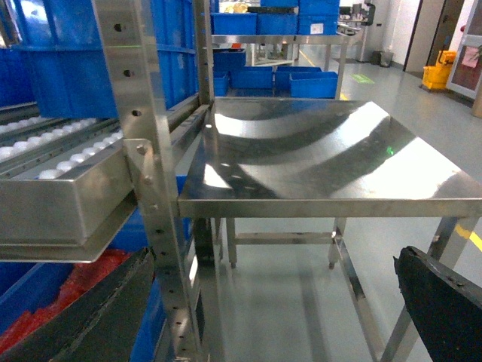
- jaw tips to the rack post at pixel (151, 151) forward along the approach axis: 11.6 inches
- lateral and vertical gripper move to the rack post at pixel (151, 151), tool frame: left 5.5 inches; down 3.5 inches
